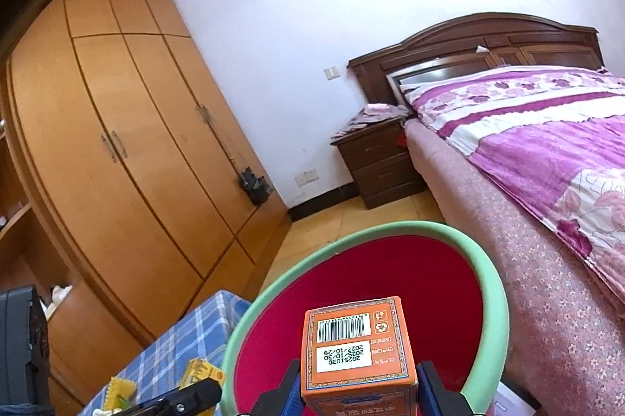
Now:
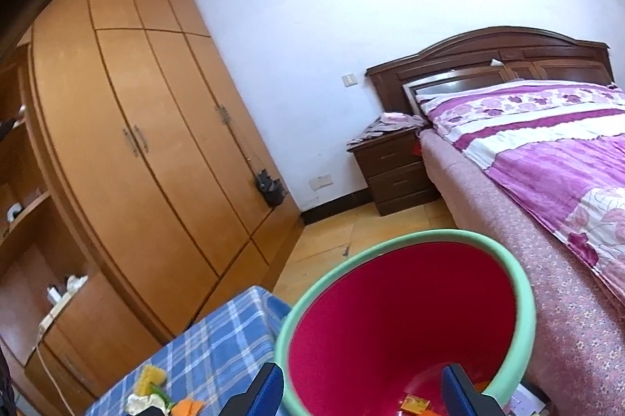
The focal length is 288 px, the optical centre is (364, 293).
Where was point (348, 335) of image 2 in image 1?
hidden
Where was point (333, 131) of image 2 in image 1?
[317, 125]
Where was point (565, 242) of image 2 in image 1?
[554, 230]
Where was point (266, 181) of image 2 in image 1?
[250, 179]
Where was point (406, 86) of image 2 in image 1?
[390, 76]
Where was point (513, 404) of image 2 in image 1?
[498, 411]
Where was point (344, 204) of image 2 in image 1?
[331, 199]
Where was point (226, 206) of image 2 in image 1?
[209, 207]
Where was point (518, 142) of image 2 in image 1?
[503, 127]
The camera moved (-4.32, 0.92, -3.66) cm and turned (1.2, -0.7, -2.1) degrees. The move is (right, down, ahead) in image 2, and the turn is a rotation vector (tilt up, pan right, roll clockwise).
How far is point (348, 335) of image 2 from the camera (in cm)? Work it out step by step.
Match in image 1: hidden, so can't triangulate
Estimated depth ≈ 36.7 cm
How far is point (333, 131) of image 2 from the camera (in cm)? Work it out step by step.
Match in image 1: (317, 125)
Lens distortion: too large to triangulate
Estimated depth ≈ 184.7 cm
